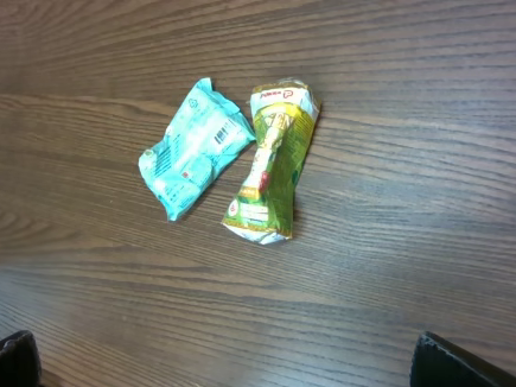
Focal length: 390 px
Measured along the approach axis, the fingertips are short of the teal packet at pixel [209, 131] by 29.5 centimetres.
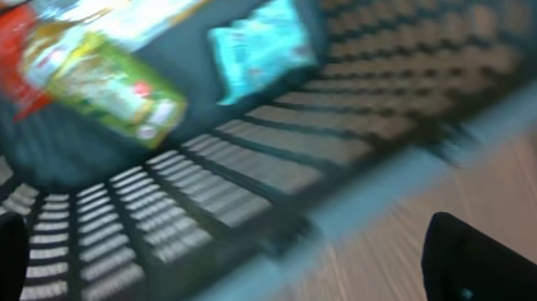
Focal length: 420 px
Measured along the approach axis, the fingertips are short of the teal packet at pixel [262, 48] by 33.3 centimetres.
